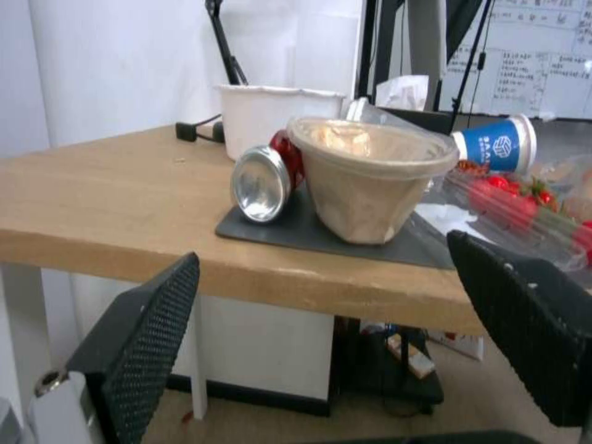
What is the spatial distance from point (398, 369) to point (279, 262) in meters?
1.090

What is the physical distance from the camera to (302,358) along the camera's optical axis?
1.007m

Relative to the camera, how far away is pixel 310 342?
38.91 inches

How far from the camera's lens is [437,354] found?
136.3 centimetres

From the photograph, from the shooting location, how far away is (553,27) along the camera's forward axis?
87.69 inches

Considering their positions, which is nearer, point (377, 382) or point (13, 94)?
point (13, 94)

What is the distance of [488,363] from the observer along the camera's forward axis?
1.348 meters

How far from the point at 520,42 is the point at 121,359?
3001mm

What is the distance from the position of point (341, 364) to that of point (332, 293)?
1.018 m

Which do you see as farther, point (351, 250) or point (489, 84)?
point (489, 84)

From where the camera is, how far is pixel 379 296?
0.670ft

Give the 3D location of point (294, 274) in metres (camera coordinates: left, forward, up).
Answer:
(0.001, 0.209, -0.024)

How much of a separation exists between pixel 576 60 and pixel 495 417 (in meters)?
2.339

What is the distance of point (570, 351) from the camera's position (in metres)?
0.068

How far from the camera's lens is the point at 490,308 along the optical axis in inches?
3.69

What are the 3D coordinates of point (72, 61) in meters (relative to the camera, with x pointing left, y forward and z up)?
(0.644, 0.852, 0.363)

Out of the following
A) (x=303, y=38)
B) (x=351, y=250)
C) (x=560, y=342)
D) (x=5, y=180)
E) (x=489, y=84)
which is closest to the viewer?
(x=560, y=342)

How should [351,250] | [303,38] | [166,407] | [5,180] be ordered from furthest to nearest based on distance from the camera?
[166,407] → [303,38] → [5,180] → [351,250]

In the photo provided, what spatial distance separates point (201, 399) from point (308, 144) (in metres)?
0.972

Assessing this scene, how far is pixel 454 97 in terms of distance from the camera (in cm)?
237.5

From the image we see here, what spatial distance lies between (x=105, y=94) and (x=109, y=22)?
14.8 cm

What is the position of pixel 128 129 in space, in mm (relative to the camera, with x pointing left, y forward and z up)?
(496, 883, 221)

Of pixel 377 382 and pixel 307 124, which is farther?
pixel 377 382
